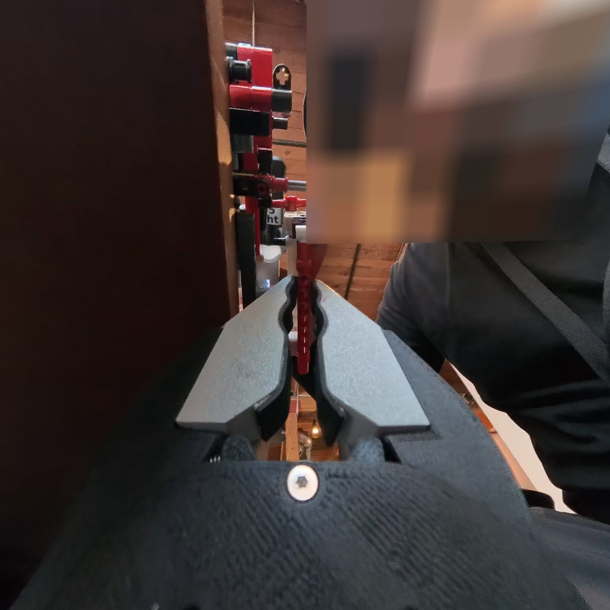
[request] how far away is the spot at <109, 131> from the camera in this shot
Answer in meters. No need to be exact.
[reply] About 0.06 m.
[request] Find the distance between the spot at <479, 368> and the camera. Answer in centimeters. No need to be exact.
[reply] It's about 31 cm away.
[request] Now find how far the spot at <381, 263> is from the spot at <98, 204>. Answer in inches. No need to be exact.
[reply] Somewhere around 140 in.
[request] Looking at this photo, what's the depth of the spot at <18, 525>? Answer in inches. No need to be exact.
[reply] About 8 in from the camera.
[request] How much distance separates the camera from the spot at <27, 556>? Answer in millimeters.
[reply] The spot at <27, 556> sits about 266 mm away.
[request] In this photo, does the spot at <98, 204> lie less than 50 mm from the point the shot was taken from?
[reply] no
